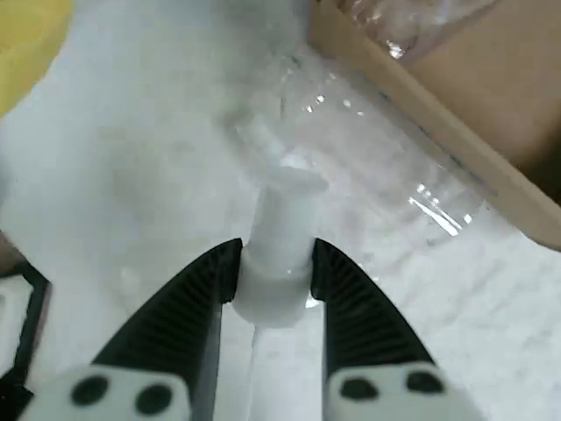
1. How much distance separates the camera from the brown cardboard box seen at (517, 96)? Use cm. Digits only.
21
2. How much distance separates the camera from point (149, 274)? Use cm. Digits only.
21
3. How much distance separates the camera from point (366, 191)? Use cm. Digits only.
21
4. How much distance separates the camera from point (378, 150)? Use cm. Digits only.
21
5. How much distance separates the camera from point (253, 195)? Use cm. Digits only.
21
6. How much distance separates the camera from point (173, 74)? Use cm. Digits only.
20
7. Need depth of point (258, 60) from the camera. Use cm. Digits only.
20
